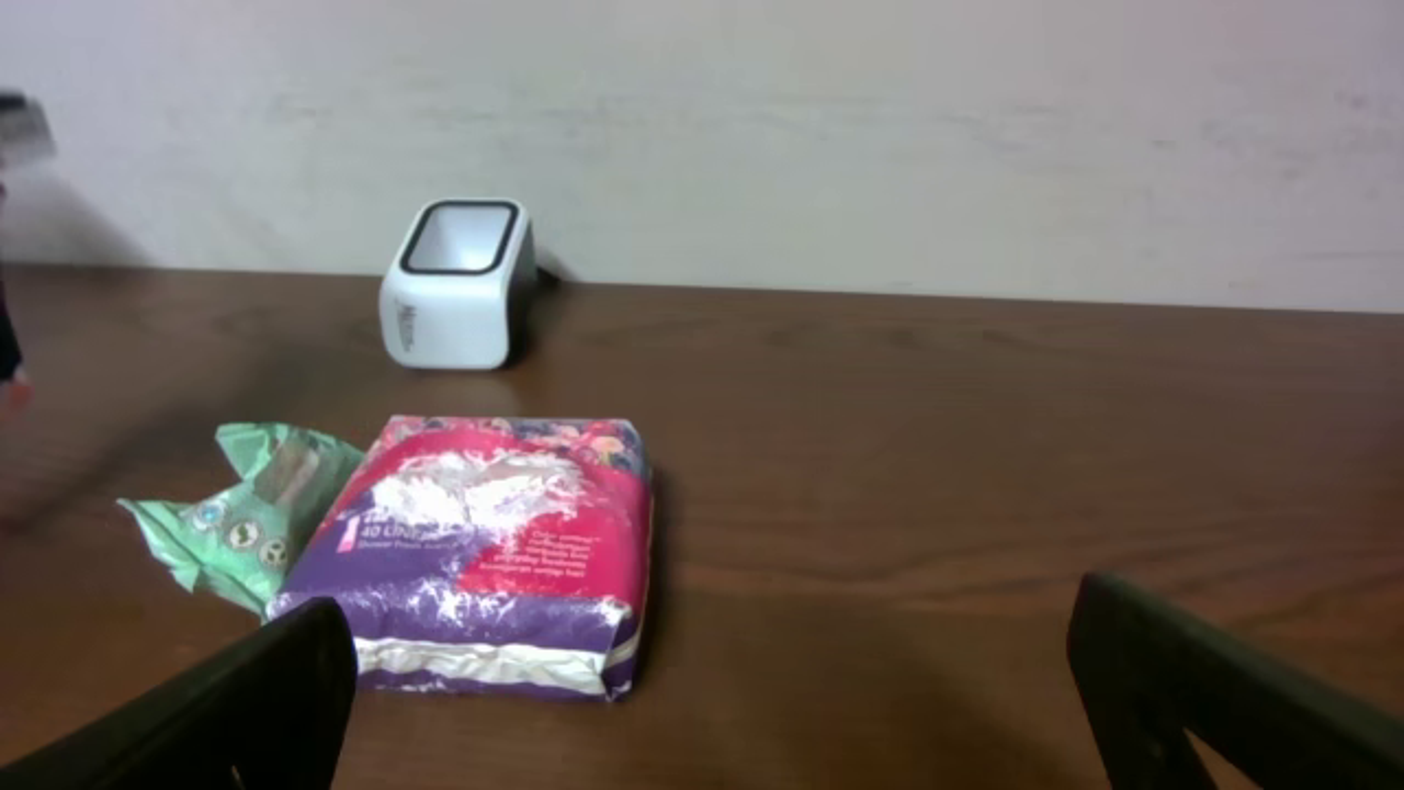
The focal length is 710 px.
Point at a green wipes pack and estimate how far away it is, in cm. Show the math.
Location: (227, 540)
Endpoints: (178, 578), (276, 424)
Span in the image = sqrt((276 - 178)**2 + (578 - 424)**2) = 183 px
Actual span ~ 7.8 cm
Depth = focal length * actual span / span in the image = 710 * 7.8 / 183 = 30.3 cm
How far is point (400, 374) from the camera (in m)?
0.493
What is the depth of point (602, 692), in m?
0.259
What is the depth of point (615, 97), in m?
0.544
